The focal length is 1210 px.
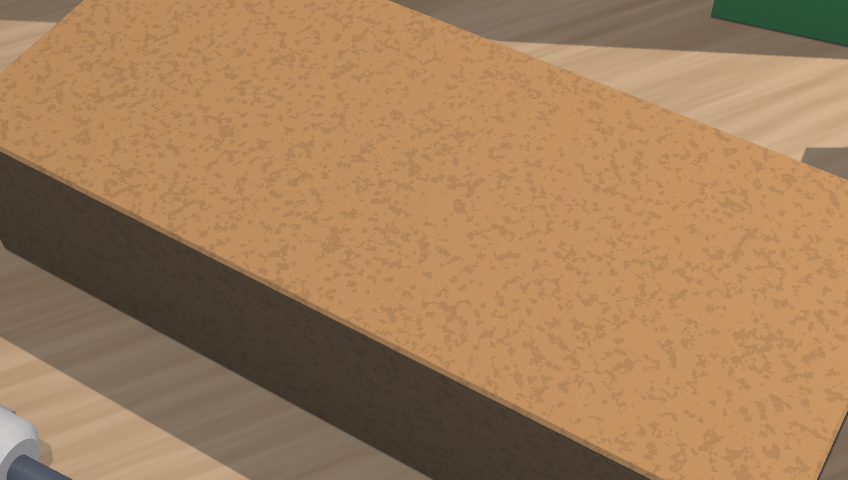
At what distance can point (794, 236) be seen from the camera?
0.26 meters

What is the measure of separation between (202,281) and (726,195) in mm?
116

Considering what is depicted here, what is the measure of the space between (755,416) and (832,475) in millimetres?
59

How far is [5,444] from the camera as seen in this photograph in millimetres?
264

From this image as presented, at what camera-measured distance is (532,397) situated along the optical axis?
9.18 inches

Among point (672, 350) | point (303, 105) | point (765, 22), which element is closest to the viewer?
point (672, 350)

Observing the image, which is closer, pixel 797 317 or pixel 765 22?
pixel 797 317

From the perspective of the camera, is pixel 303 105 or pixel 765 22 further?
pixel 765 22

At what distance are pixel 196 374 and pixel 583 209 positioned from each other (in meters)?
0.10

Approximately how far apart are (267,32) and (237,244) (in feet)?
0.22

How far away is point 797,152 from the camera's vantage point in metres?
0.34

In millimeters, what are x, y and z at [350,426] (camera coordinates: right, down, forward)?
(-17, 43, 281)

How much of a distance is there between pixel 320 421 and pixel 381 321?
5.3 centimetres

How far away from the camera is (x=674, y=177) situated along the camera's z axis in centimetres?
26.6

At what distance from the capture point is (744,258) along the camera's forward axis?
9.94 inches

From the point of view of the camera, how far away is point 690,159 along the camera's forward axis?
27.0 cm

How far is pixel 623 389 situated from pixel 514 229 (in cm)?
4.4

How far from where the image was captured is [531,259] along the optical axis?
0.832 ft

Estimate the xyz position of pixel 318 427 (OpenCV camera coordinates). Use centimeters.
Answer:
(-2.5, 4.4, 28.6)

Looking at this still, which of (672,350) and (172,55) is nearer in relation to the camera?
(672,350)

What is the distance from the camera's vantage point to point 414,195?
0.869 feet

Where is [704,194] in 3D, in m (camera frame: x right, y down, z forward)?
(0.061, -0.010, 0.263)

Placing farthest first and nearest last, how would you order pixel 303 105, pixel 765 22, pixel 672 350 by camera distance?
pixel 765 22 → pixel 303 105 → pixel 672 350
